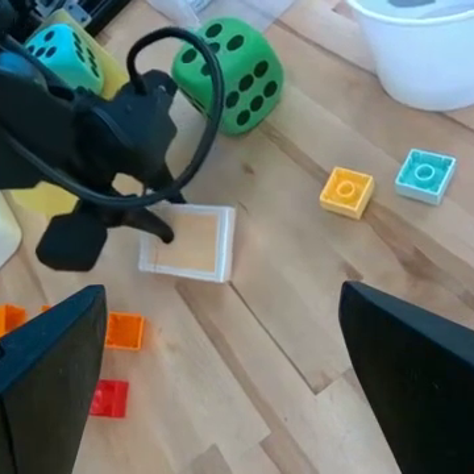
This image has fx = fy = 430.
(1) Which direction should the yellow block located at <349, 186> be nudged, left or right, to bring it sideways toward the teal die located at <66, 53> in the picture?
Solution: Left.
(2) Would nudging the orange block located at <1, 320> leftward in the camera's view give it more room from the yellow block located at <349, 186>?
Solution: Yes.
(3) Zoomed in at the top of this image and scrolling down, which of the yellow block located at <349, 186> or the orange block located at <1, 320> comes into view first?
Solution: The yellow block.
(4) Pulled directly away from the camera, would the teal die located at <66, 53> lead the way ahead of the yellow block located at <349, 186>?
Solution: Yes.
